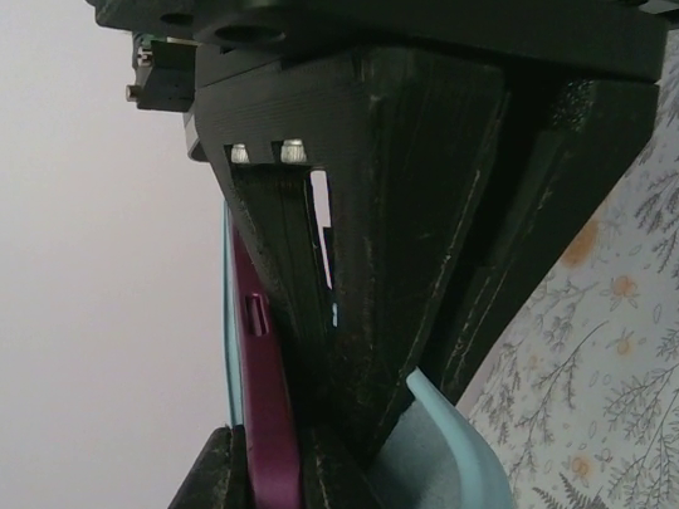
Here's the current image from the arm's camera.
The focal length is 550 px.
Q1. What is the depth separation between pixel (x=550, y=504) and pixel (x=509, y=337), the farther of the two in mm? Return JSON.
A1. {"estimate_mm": 112}

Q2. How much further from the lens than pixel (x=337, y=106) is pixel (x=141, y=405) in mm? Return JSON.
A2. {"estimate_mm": 392}

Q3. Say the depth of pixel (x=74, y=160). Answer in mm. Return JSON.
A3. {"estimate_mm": 414}

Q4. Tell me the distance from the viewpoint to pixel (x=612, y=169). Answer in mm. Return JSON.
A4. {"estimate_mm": 92}

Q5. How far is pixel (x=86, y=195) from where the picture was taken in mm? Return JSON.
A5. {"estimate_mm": 420}

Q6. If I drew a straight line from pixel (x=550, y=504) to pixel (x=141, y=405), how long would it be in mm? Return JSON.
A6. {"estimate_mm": 324}

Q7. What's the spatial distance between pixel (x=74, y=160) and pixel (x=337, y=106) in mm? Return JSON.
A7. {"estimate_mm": 409}

